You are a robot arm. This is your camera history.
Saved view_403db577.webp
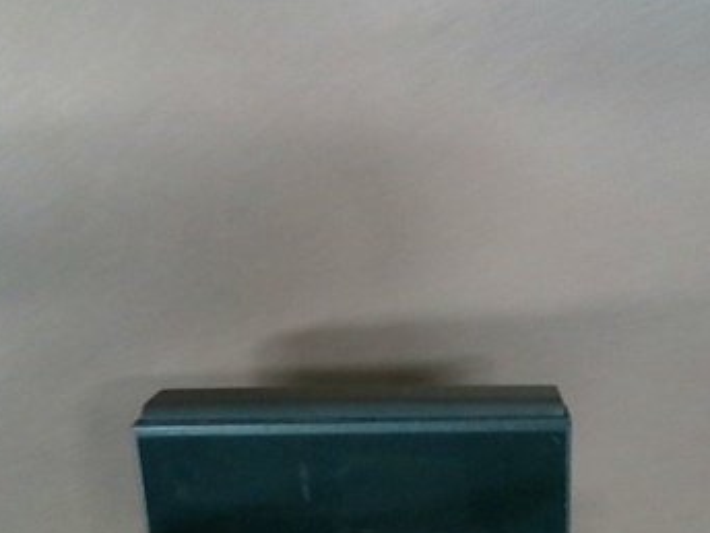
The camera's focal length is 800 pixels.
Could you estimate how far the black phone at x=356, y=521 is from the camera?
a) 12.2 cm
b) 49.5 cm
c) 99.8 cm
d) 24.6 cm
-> a
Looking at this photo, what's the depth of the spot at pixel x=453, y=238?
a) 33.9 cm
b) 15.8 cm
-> b
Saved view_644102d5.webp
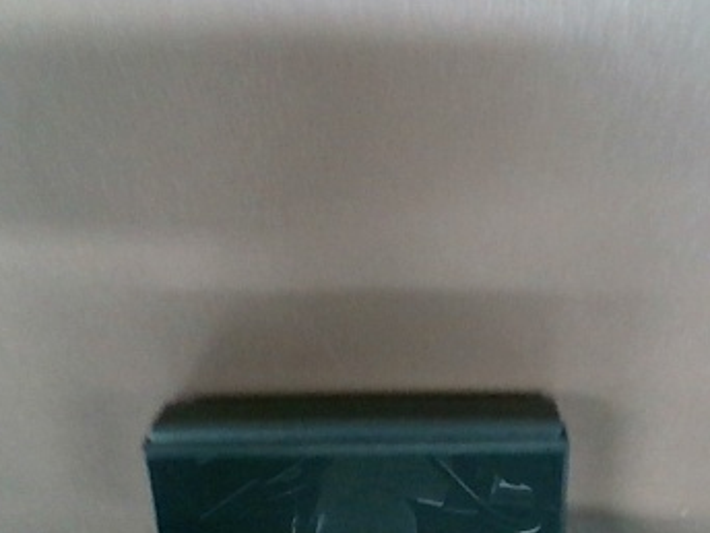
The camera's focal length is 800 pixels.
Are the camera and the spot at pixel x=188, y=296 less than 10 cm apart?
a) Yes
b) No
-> b
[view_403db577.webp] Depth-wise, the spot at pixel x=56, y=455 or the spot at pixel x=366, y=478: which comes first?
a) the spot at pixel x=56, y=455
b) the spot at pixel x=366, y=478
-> b
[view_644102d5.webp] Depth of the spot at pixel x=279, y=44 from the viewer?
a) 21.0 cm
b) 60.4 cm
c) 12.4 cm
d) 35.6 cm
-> c
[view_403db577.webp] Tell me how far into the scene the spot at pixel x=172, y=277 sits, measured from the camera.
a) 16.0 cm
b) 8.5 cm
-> a
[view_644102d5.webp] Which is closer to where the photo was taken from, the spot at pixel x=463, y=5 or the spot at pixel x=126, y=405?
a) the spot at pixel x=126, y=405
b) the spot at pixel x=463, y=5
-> b
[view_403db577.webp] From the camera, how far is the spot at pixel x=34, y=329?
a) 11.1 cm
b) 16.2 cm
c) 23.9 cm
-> b
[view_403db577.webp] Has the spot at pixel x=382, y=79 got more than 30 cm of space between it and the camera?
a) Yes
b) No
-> b
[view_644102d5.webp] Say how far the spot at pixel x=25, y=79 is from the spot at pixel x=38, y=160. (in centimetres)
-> 1.2 cm.
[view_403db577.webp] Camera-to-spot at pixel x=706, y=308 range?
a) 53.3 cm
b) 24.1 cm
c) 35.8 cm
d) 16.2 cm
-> d
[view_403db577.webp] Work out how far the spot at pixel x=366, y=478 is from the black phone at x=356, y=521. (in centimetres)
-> 0.7 cm.
